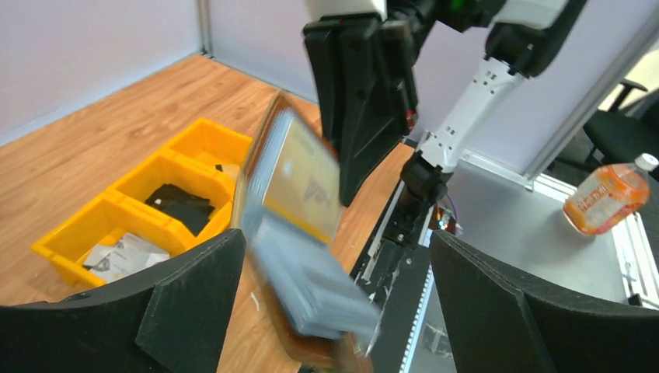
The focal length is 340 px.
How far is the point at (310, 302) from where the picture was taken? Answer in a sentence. The point at (310, 302) sits about 5.6 in away.
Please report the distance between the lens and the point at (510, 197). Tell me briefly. Estimated at 32.1 in.
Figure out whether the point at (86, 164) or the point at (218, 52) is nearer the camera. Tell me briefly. the point at (86, 164)
